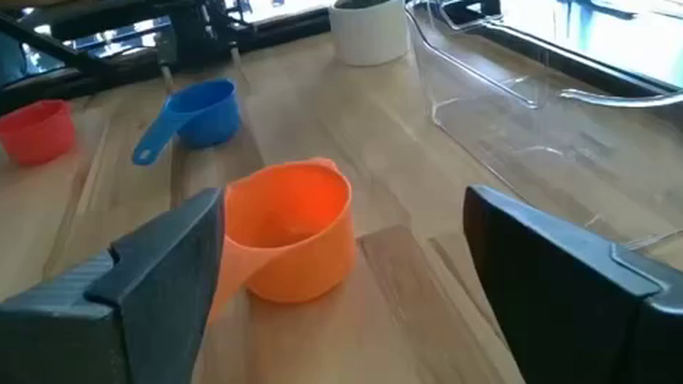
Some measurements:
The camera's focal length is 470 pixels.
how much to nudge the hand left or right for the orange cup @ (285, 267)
0.9 inches left

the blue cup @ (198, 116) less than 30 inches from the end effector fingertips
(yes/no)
Yes

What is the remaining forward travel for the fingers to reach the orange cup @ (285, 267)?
4.7 inches

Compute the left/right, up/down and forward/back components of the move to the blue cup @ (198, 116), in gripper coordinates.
4.5 inches left / 3.8 inches down / 13.2 inches forward

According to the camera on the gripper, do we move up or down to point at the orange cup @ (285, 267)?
Down

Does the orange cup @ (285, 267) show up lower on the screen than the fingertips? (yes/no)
Yes

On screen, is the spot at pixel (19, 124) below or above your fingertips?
Above

